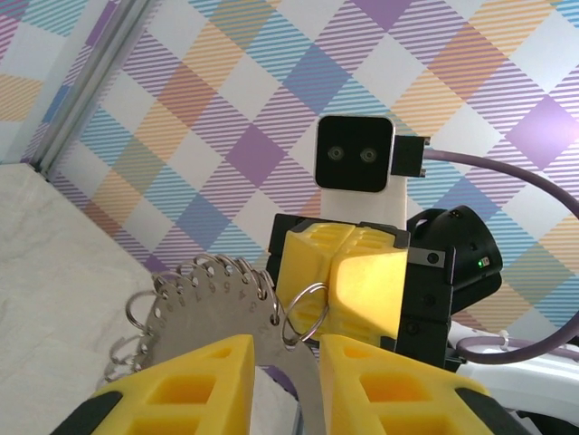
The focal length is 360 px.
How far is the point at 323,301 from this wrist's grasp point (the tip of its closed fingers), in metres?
0.032

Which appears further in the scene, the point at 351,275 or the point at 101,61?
the point at 101,61

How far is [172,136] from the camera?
27.48 inches

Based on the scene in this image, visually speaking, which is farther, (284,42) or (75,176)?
(75,176)

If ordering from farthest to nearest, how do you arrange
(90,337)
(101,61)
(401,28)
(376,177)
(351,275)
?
(101,61) > (401,28) > (90,337) > (376,177) > (351,275)

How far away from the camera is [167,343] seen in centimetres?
15.6

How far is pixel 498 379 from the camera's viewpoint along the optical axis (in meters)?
0.294

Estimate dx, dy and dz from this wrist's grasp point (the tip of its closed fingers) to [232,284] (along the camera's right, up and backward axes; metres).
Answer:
(-0.021, 0.009, -0.049)

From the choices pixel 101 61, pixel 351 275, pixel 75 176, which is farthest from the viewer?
pixel 75 176

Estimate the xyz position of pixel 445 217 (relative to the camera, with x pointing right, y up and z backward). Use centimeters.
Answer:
(11.9, 0.1, -26.2)

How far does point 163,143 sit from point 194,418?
70.9cm

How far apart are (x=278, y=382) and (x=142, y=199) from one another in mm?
460

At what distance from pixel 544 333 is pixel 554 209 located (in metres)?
0.238

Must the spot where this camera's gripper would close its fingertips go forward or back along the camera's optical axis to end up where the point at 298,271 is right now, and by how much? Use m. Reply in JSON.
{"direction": "forward", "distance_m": 0.040}

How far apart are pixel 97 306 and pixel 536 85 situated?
78.3 cm

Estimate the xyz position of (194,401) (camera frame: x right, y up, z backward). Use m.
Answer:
(-0.018, -0.038, -0.072)

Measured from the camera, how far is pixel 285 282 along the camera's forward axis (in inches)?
5.43

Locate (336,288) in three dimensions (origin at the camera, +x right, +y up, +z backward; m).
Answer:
(0.017, -0.023, -0.116)

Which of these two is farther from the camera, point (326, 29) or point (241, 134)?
point (241, 134)

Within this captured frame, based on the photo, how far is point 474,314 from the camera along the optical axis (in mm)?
676

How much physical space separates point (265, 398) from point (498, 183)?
56.1 centimetres

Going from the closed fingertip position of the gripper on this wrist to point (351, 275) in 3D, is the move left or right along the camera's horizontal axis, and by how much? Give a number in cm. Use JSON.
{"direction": "right", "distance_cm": 2.2}

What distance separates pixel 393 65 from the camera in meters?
0.604

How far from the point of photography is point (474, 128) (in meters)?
0.603

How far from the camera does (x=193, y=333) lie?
15.1 cm

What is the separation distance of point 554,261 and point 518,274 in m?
0.061

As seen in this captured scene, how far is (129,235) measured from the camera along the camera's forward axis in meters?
0.760
